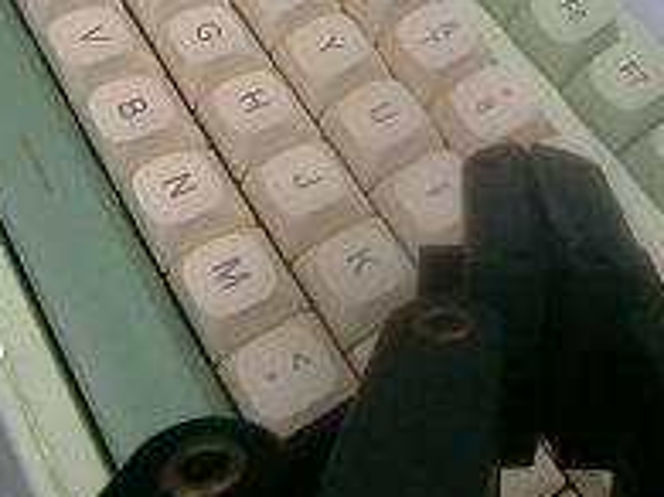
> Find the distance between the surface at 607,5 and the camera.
Around 14.1 cm
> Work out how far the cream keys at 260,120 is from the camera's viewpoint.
Around 13.8 cm
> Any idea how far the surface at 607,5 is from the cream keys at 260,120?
Around 7.4 cm
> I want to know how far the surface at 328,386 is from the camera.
Around 11.7 cm
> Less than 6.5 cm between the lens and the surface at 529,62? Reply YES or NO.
NO
